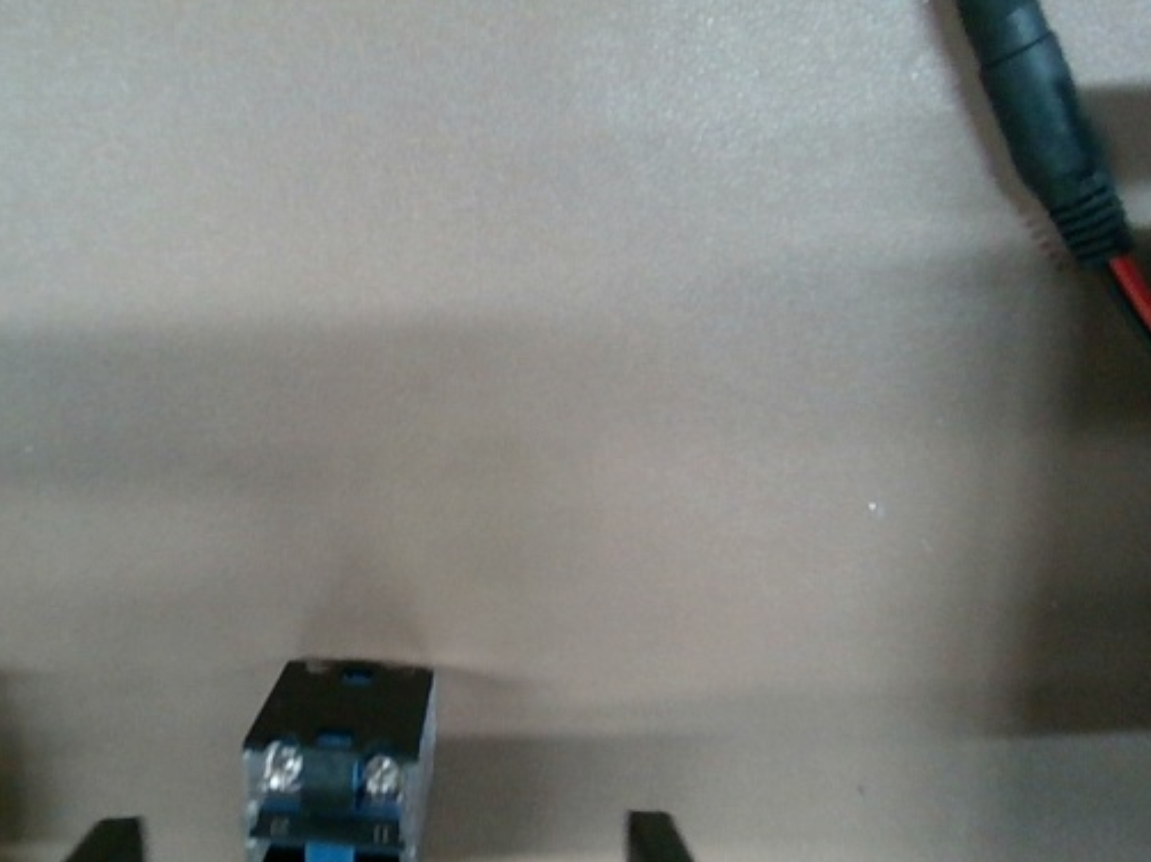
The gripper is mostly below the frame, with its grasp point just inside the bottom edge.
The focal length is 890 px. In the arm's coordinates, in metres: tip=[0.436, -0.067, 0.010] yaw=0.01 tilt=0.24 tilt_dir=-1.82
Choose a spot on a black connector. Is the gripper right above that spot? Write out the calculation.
Black connector: pixel (1058, 152)
Where the gripper would land: (389, 841)
Offset right in the picture ≈ 0.108 m
Offset up in the picture ≈ 0.118 m
Picture right, in the arm's axes = (cos(yaw), sin(yaw)) = (cos(0.01), sin(0.01)) = (1.000, 0.010)
Picture up, in the arm's axes = (-sin(yaw), cos(yaw)) = (-0.010, 1.000)
Move = offset right × picture right + offset up × picture up = 0.108 × (1.000, 0.010) + 0.118 × (-0.010, 1.000) = (0.107, 0.119) m
Goal = tip + move = (0.436, -0.067) + (0.107, 0.119) = (0.543, 0.052) m
Distance to move = √(0.107² + 0.119²) = 0.160 m
Lined up (within 0.02 m)? 0.160 ≥ 0.02, so no
